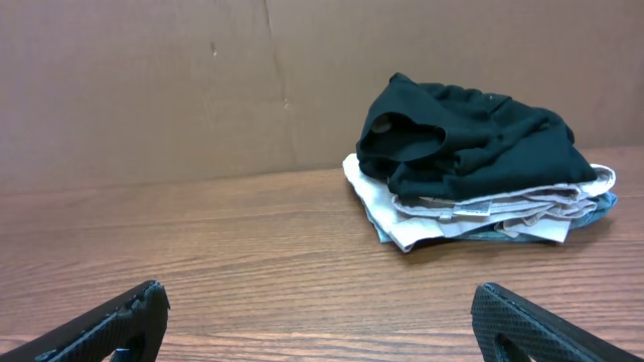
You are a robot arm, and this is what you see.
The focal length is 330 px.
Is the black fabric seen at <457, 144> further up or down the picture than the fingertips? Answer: Up.
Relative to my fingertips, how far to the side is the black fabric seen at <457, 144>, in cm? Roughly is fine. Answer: Right: 14 centimeters.
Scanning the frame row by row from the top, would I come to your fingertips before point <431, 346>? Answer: Yes.
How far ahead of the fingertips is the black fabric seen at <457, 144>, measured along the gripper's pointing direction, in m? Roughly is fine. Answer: 0.25 meters.
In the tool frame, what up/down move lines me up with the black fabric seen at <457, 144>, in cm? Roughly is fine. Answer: Down: 4 centimeters.
